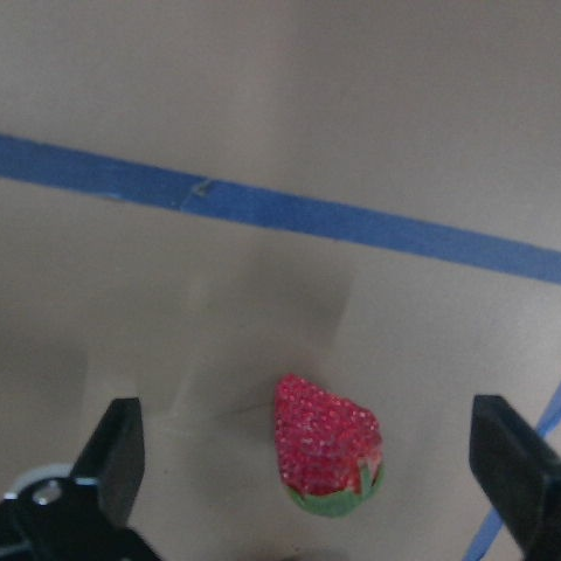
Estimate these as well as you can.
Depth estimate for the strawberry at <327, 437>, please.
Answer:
14 cm from the camera.
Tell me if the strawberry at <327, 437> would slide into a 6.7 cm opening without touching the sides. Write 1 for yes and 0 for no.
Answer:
1
